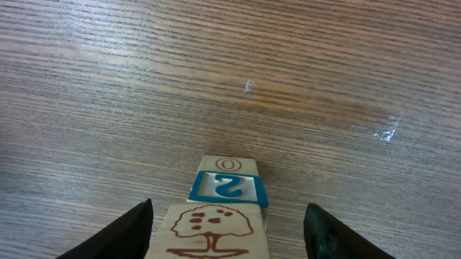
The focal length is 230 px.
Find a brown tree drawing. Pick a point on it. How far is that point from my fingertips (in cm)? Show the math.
Where the fingertips would meet: at (227, 214), depth ≈ 9.5 cm
Brown tree drawing: at (213, 221), depth ≈ 7.0 cm
Forward = object depth - fingertip depth = 7.0 - 9.5 = -2.5 cm
Right of the fingertips ≈ -0.4 cm
Down from the fingertips ≈ -0.7 cm
Total distance = √(forward² + right² + down²) = √((-2.5)² + (-0.4)² + (-0.7)²) = 2.6 cm
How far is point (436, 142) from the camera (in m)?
0.14
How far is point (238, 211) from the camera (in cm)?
7.5
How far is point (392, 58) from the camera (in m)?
0.13
